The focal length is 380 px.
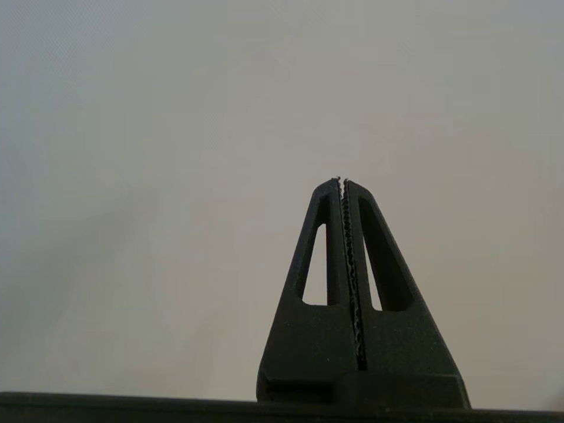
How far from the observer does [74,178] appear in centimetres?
22.0

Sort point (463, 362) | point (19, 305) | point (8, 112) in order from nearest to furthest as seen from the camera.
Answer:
point (8, 112) → point (19, 305) → point (463, 362)

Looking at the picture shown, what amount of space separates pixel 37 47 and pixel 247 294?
0.618 ft

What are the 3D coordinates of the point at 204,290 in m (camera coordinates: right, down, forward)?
(-0.055, 0.056, 0.272)

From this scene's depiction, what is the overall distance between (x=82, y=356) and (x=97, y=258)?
10.9 cm

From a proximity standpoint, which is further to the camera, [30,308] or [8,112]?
[30,308]

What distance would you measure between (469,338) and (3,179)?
362mm

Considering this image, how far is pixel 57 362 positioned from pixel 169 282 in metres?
0.132

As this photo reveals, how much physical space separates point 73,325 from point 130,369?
6.5 cm

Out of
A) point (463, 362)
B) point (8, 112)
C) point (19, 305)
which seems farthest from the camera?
point (463, 362)

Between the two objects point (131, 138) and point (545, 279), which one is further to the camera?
point (545, 279)

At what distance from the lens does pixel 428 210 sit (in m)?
0.238

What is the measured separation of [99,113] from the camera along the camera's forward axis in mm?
199

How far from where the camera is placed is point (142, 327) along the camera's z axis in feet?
0.959

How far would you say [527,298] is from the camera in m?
0.293

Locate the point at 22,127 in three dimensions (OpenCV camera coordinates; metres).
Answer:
(-0.135, -0.044, 0.204)

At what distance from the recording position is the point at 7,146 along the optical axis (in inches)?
8.21

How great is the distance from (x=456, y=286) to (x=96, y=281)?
26.0 cm

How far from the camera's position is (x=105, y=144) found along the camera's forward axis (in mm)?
208

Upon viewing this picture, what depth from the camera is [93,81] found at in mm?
193

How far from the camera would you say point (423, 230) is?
0.246 m

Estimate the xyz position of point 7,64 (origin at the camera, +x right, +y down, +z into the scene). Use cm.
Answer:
(-13.1, -7.0, 18.8)

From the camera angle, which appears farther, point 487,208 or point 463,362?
point 463,362
